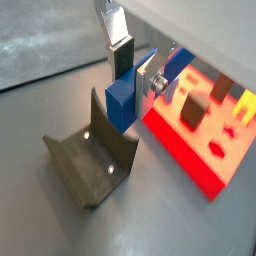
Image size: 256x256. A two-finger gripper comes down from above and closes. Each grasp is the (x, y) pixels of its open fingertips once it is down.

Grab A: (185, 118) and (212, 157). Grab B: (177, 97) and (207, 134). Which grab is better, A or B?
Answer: B

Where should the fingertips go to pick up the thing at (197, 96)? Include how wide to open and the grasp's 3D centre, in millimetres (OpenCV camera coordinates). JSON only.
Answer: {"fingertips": [[179, 102], [208, 122]], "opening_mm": 65, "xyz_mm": [141, -25, 322]}

